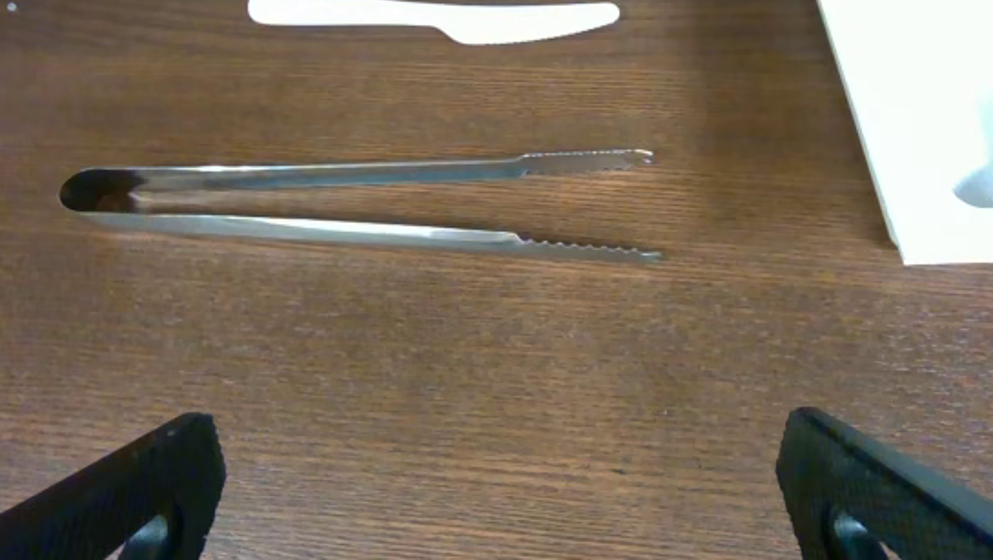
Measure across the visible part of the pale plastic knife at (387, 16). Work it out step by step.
True size ≈ 17.1 cm
Edges: (248, 10), (601, 26)
Apparent size = √((601 − 248)² + (26 − 10)²) = 353 px
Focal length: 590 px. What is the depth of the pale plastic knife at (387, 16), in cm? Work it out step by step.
Distance from the camera = focal length × true size ÷ apparent size = 590 × 17.1 ÷ 353 = 28.6 cm
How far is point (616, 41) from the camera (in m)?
0.255
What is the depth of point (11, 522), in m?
0.061
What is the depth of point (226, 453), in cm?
19.4
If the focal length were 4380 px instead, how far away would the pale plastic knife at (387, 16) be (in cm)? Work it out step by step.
Distance from the camera = focal length × true size ÷ apparent size = 4380 × 17.1 ÷ 353 = 212.2 cm
